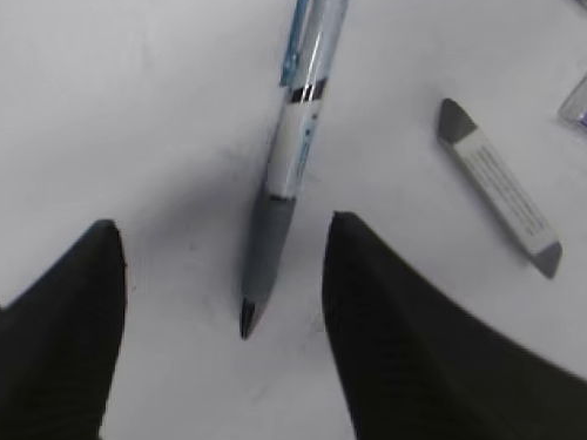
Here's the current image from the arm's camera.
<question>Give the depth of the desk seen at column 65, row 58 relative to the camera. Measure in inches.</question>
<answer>I'd estimate 7.1 inches.</answer>
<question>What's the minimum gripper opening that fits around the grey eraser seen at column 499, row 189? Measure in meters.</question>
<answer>About 0.011 meters across.</answer>
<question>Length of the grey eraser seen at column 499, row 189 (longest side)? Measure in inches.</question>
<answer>2.5 inches.</answer>
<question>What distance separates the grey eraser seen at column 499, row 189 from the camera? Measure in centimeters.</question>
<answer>About 18.1 centimeters.</answer>
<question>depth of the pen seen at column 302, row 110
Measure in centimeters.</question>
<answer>17.2 centimeters from the camera.</answer>
